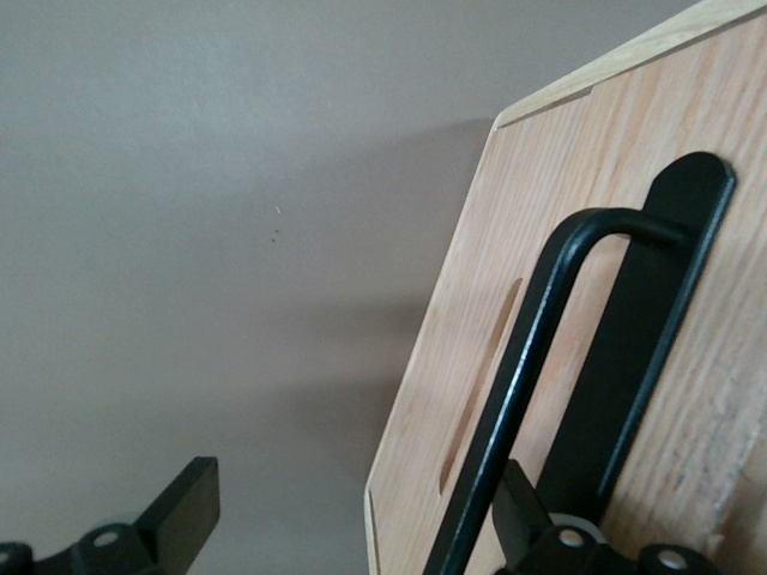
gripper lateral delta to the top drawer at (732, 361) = Right 87 mm
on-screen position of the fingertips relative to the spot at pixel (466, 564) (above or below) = Above
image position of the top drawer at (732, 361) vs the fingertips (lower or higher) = Higher
